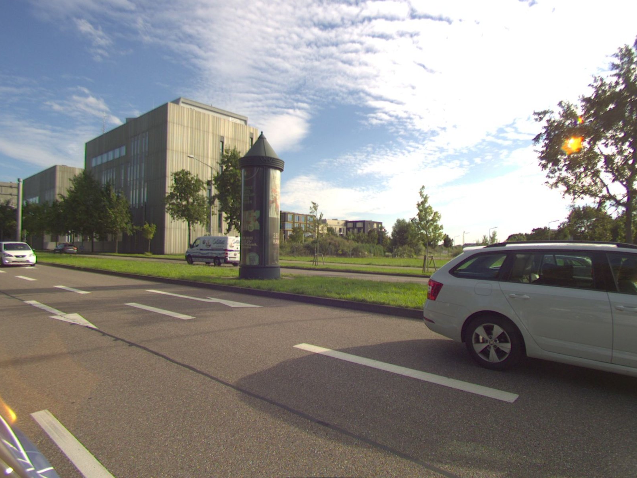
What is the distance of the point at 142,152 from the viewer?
228ft

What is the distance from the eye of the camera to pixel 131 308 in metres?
9.10

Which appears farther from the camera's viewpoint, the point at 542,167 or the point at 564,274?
the point at 542,167

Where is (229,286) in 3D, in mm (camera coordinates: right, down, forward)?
(-2724, 1419, 12166)

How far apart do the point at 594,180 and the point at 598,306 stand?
17976 mm

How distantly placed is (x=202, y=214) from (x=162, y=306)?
35.0 metres

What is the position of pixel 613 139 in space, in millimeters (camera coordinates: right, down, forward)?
(13951, -4569, 18430)

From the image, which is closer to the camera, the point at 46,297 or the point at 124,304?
the point at 124,304

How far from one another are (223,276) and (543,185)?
17371 mm

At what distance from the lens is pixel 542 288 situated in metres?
4.24

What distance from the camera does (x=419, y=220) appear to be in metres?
24.1

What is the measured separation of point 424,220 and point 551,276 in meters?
19.7

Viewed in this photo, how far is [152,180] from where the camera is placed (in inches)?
2600

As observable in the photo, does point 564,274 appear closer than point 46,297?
Yes

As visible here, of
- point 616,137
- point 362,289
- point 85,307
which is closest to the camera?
point 85,307

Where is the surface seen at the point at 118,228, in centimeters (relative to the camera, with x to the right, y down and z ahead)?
(-2842, -147, 5719)

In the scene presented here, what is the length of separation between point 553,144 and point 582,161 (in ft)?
7.86

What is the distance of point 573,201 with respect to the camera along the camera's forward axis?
21.7 m

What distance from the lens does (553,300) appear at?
410 cm

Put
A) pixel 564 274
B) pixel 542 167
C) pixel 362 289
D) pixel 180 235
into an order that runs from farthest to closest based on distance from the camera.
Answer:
pixel 180 235 → pixel 542 167 → pixel 362 289 → pixel 564 274

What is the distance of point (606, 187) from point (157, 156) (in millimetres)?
62357

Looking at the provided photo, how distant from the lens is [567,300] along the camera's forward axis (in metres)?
4.04

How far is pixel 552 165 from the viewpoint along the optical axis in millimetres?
21190
